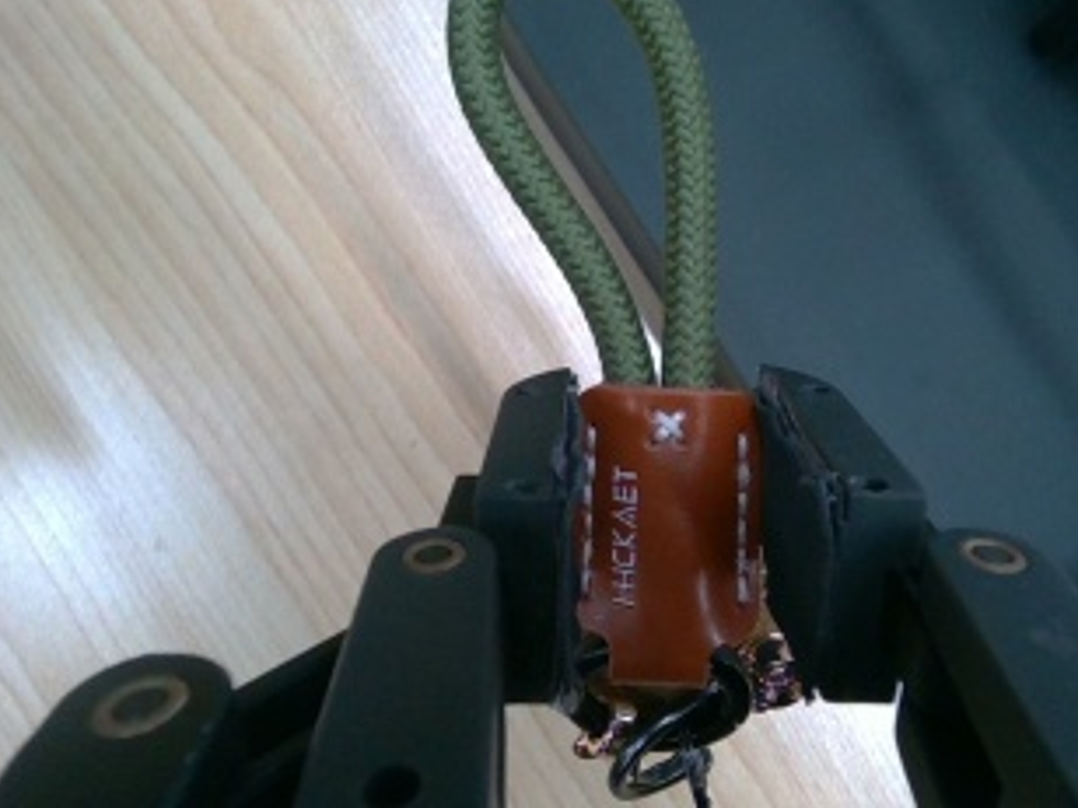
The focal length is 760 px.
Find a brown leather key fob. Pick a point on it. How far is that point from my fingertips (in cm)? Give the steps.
Where the fingertips would meet: pixel (661, 432), depth ≈ 11.2 cm
Brown leather key fob: pixel (656, 529), depth ≈ 9.2 cm
Ahead = object depth − fingertip depth = 9.2 − 11.2 = -2.0 cm
Right of the fingertips ≈ -0.2 cm
Down from the fingertips ≈ 1.1 cm
Straight-line distance = √(ahead² + right² + down²) = √((-2.0)² + (-0.2)² + 1.1²) = 2.3 cm
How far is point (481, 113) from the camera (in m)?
0.093
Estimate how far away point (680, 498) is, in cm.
9.2
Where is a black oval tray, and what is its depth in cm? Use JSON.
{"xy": [981, 232], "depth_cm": 22.1}
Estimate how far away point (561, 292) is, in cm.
21.2
